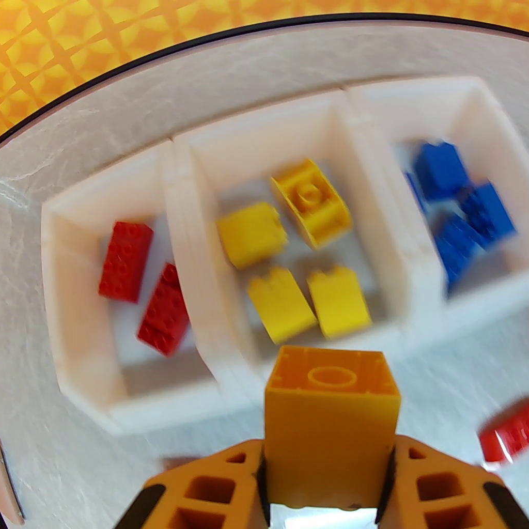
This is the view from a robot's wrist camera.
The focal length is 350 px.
With y measured upward from the image's bottom edge, is the y of the yellow lego located at (322, 215) less than the y of the yellow brick located at (278, 300)?
no
Putting the yellow brick located at (278, 300) and the red lego located at (129, 245) in a lunchbox without changing their sideways order in the image, on which side does the yellow brick located at (278, 300) end up: left or right?
right
Should a centred tool travel away from or towards the left side of the frame to grab the red lego located at (129, 245)?
towards
